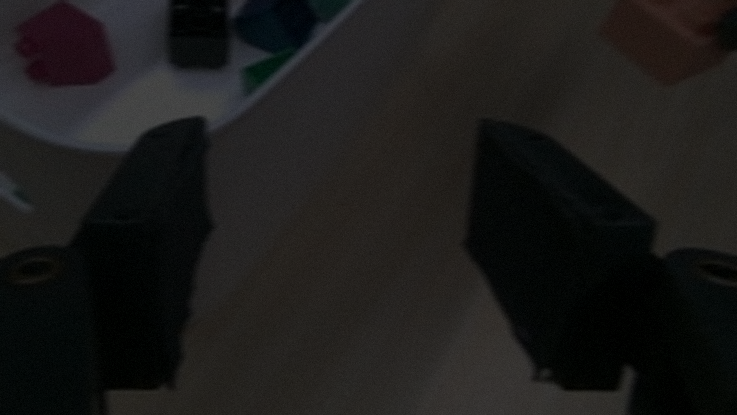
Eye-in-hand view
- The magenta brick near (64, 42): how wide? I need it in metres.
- 0.043 m.
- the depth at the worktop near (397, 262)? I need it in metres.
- 0.276 m.
